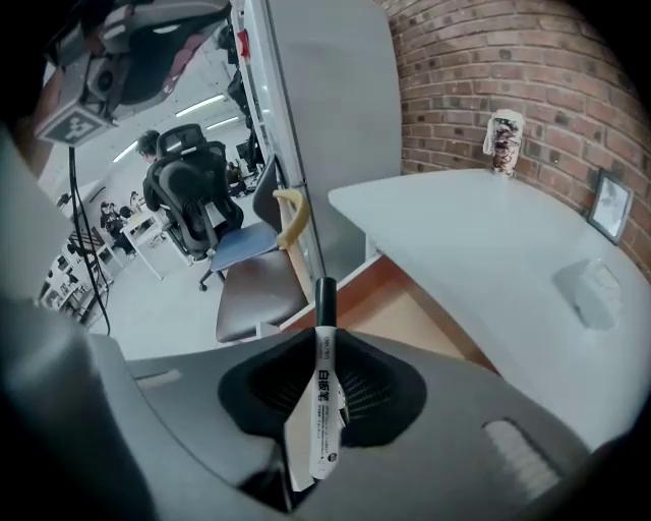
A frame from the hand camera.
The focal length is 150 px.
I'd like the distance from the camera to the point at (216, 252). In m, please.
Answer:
0.74 m
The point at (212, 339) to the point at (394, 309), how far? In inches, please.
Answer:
42 in
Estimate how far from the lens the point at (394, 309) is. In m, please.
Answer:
0.29 m
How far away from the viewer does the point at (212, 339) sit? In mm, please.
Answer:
774 mm
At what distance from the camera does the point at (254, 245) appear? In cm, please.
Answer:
72 cm
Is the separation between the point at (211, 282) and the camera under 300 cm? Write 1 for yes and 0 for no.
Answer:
1
